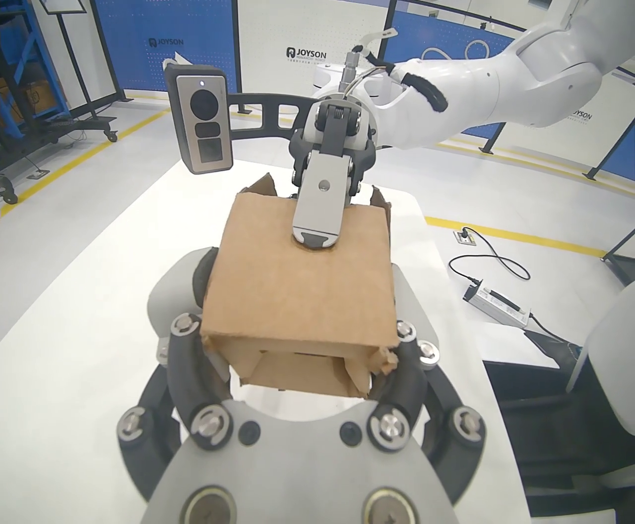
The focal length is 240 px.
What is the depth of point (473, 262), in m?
1.350
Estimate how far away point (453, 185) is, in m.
1.992
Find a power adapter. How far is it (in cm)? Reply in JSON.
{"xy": [479, 295], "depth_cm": 108.8}
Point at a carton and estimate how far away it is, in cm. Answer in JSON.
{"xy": [296, 317], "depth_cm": 8.5}
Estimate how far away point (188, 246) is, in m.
0.379
